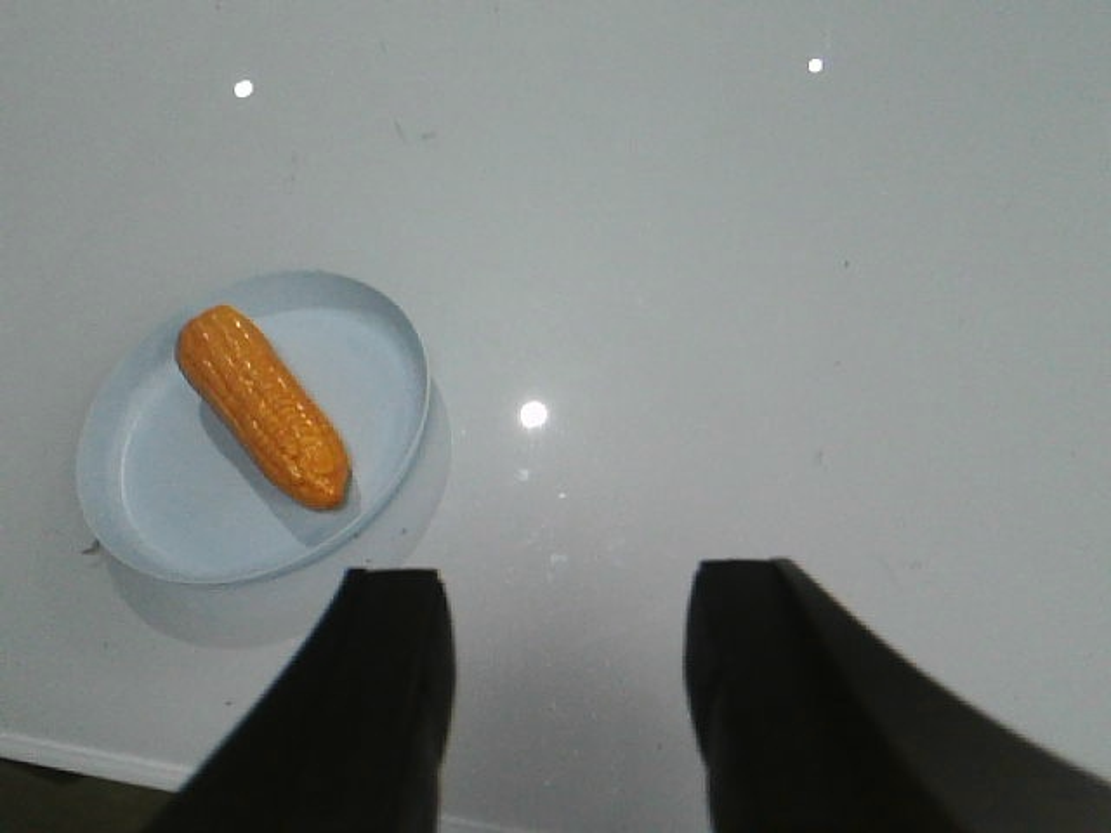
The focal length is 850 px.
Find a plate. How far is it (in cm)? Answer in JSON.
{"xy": [179, 504], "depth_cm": 43.4}
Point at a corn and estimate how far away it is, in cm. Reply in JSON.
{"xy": [226, 356], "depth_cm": 42.8}
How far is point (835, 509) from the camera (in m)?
0.386
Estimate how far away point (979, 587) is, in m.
0.359
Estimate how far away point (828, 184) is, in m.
0.494
